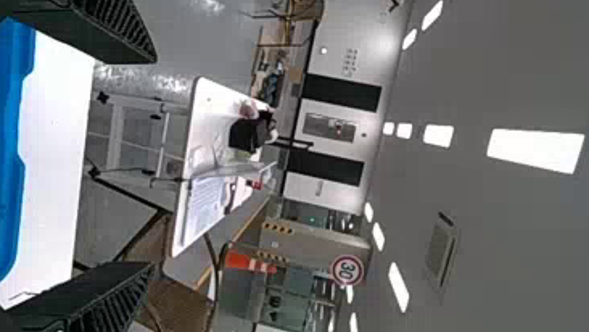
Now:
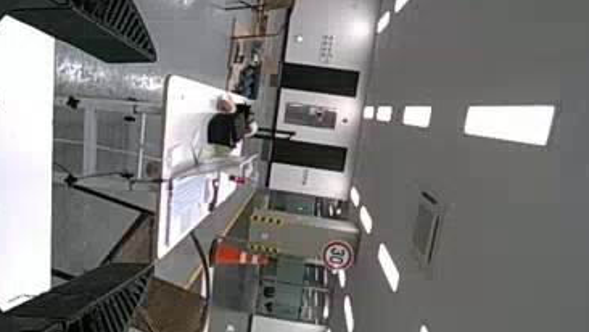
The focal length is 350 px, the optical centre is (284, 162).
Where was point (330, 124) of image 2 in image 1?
[349, 138]
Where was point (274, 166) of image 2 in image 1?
[289, 176]
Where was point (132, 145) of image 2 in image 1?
[155, 143]
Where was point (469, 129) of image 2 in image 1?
[491, 152]
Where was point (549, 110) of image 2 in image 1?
[578, 138]
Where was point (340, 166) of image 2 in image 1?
[356, 180]
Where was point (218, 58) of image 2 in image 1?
[242, 65]
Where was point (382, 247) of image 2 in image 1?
[393, 266]
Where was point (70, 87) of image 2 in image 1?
[100, 83]
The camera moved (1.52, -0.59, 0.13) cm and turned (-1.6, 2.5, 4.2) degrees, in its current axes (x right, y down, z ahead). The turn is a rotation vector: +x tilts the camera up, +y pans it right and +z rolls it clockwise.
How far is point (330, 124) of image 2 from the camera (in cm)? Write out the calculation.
Match in image 1: (349, 138)
Lens distortion: small
With the camera's turn undone = (349, 138) rotated by (1.6, -2.5, -4.2) degrees = (331, 124)
Parallax in x = 331 − 330 = 1 px, too small to triangulate
Depth by eye ≈ 949.3 cm
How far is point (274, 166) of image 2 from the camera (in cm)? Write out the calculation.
Match in image 1: (289, 176)
Lens distortion: small
With the camera's turn undone = (289, 176) rotated by (1.6, -2.5, -4.2) degrees = (274, 166)
Parallax in x = 274 − 274 = 0 px, too small to triangulate
Depth by eye ≈ 956.3 cm
